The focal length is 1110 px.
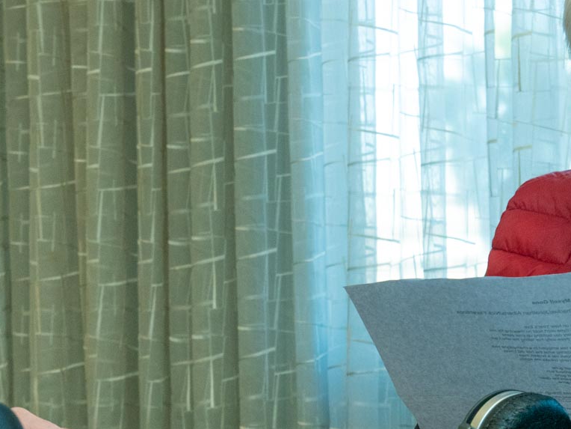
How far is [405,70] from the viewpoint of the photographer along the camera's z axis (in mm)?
2230

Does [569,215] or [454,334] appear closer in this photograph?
[454,334]

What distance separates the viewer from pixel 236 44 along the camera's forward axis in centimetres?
234

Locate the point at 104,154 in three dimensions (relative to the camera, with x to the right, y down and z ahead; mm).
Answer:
(-400, -131, 2475)

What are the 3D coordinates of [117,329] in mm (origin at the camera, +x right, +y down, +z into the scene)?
(-374, 257, 2470)

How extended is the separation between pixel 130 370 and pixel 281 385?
40cm

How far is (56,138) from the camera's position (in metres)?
2.58

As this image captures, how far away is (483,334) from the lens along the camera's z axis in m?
1.04

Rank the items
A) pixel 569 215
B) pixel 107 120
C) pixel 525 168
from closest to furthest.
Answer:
1. pixel 569 215
2. pixel 525 168
3. pixel 107 120

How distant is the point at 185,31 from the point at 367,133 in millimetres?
483

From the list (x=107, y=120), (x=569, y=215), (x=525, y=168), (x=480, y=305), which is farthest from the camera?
(x=107, y=120)

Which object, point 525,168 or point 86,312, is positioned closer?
point 525,168

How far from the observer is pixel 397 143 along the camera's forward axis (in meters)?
2.23

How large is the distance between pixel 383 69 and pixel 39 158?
2.76ft

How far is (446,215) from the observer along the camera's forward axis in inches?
85.3

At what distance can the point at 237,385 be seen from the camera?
2.36 m

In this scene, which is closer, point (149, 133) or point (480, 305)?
point (480, 305)

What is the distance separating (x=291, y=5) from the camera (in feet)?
7.55

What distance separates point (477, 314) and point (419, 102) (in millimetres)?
1193

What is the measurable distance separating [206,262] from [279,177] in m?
0.24

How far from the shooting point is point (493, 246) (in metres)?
1.64

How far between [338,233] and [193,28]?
0.53 meters

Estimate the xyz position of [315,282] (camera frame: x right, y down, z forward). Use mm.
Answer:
(60, 139, 2266)
